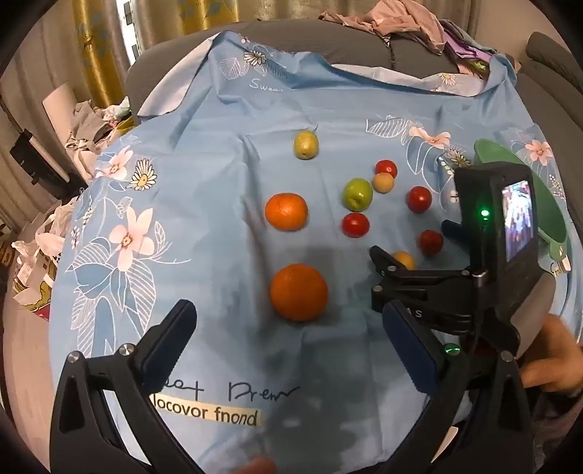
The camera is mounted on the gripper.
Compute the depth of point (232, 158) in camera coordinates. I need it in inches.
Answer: 10
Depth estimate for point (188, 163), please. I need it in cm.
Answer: 27
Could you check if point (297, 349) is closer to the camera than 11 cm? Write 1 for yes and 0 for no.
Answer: 0
